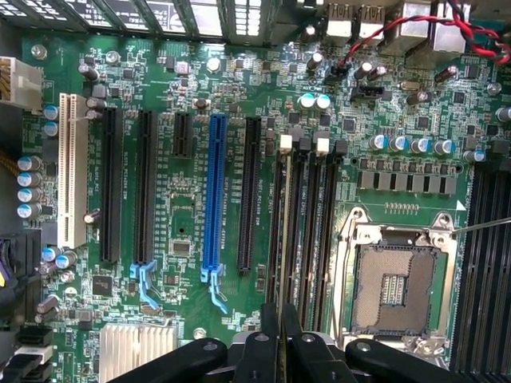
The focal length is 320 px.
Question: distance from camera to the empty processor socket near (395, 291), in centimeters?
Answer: roughly 20.2 centimeters

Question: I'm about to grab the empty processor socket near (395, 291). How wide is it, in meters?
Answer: roughly 0.050 meters

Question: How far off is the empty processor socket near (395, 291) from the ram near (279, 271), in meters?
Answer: roughly 0.077 meters

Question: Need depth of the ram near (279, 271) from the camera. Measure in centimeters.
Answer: roughly 19.8 centimeters

